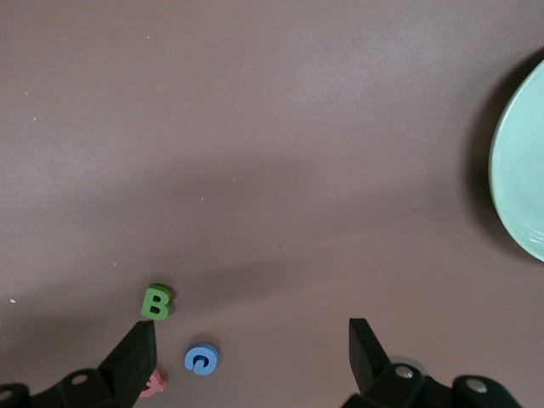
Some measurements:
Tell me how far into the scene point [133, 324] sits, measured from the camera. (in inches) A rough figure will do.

13

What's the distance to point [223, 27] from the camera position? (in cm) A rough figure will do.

26

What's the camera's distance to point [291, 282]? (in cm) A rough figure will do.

31

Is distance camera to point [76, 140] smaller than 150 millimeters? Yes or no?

No.

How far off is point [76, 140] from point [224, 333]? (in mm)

221

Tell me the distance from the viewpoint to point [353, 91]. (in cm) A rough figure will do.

27

